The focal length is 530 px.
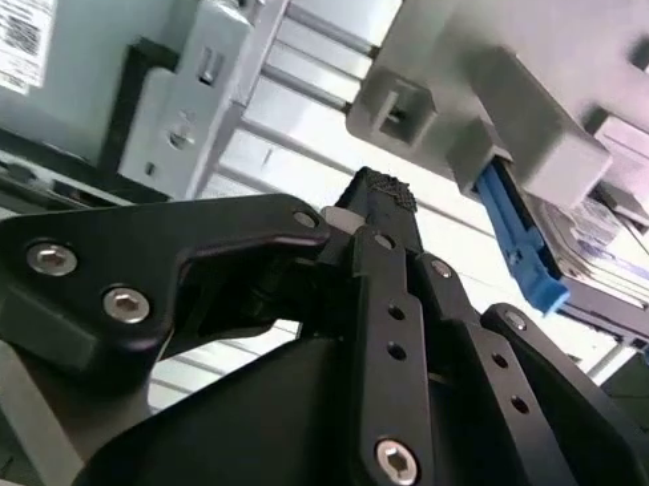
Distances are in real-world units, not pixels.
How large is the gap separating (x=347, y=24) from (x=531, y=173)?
166mm

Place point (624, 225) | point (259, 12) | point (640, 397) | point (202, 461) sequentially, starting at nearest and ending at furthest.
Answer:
point (202, 461) < point (259, 12) < point (624, 225) < point (640, 397)

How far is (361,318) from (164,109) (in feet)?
0.388

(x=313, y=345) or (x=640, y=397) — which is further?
(x=640, y=397)

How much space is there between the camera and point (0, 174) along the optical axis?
193mm

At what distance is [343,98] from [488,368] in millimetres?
279

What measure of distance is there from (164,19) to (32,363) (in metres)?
0.133

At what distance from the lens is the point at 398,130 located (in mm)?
315

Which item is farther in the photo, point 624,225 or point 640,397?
point 640,397

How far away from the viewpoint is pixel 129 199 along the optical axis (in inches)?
7.75

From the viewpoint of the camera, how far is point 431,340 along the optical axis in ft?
0.353

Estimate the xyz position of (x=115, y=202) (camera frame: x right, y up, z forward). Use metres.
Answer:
(-0.078, 0.015, 0.199)

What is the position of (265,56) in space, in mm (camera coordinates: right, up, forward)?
(-36, 115, 325)

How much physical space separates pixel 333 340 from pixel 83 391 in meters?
0.041

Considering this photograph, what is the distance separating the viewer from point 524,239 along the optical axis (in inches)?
9.85

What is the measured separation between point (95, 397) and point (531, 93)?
23.4cm

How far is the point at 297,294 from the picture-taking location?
0.357 feet

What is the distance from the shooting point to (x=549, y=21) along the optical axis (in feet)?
0.990

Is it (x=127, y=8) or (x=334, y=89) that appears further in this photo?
(x=334, y=89)

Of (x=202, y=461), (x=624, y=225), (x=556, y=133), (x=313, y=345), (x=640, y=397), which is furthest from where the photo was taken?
(x=640, y=397)

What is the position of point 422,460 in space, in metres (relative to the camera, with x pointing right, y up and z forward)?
(0.012, -0.027, 0.065)

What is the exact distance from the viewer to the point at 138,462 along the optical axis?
0.059 m

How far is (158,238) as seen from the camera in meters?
0.087
